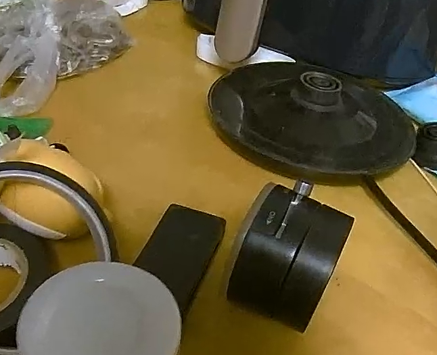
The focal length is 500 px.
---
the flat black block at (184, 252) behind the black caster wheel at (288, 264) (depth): 43 millimeters.
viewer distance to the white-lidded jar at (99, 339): 150 millimeters.
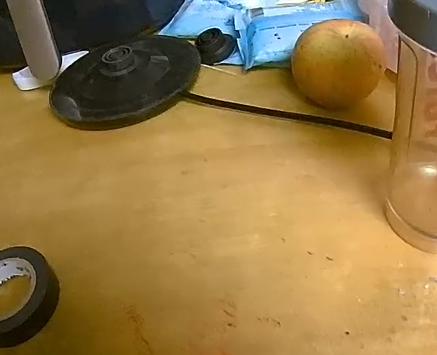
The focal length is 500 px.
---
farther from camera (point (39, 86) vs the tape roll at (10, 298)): Point (39, 86).
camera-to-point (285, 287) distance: 294 millimeters.
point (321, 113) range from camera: 404 millimeters.
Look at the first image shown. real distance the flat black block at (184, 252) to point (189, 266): 9 millimeters.
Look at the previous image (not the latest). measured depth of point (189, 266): 238 millimeters.
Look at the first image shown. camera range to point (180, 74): 415 millimeters.
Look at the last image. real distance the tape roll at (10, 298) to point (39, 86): 254 millimeters.
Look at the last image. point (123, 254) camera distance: 330 millimeters.
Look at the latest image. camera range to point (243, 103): 421 millimeters.
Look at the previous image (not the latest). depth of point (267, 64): 403 millimeters.
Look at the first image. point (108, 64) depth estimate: 424 millimeters.
